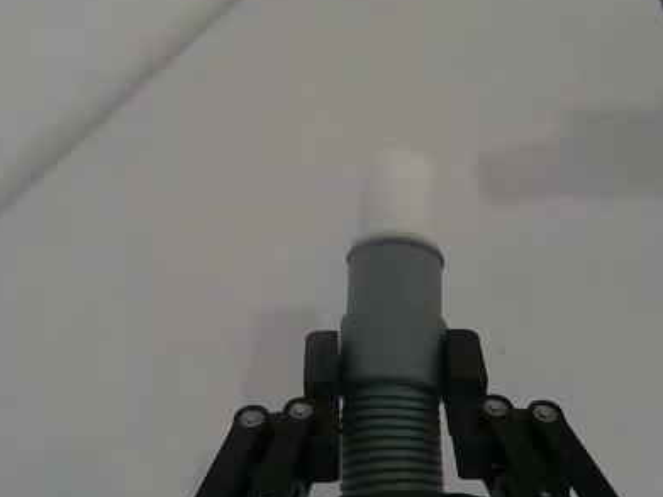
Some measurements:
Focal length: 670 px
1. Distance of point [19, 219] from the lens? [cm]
about 34.4 centimetres
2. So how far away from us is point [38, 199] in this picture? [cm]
about 35.1 centimetres
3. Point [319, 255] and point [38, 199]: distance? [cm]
about 16.0 centimetres
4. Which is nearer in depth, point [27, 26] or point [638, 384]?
point [638, 384]
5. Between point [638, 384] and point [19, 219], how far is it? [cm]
about 29.5 centimetres
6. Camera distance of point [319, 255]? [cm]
about 29.0 centimetres
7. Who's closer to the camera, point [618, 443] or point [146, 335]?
point [618, 443]
